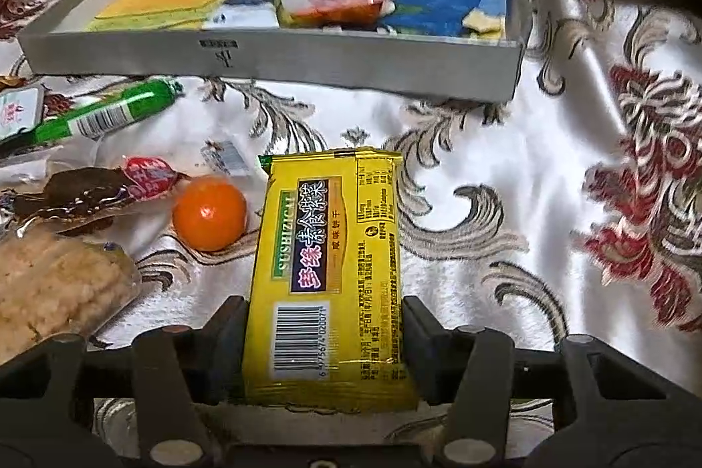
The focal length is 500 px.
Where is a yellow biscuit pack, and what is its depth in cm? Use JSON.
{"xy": [323, 319], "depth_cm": 13.8}
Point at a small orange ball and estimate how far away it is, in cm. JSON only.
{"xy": [212, 208], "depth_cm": 21.3}
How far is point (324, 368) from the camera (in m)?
0.13
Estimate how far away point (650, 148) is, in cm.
23.0
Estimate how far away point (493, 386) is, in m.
0.07
